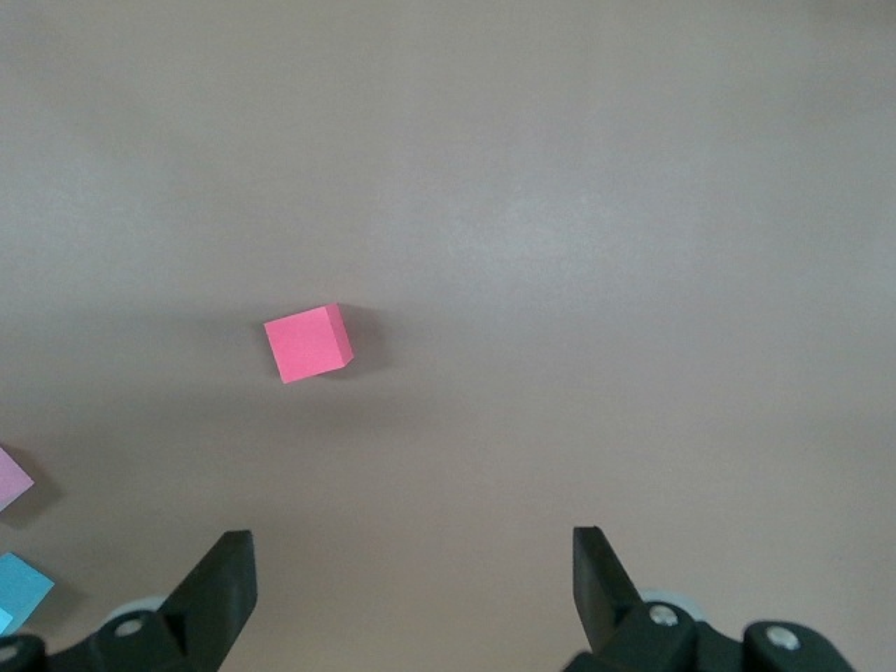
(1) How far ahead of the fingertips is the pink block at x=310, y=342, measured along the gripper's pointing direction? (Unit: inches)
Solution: 12.9
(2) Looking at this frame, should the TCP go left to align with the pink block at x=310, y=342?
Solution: yep
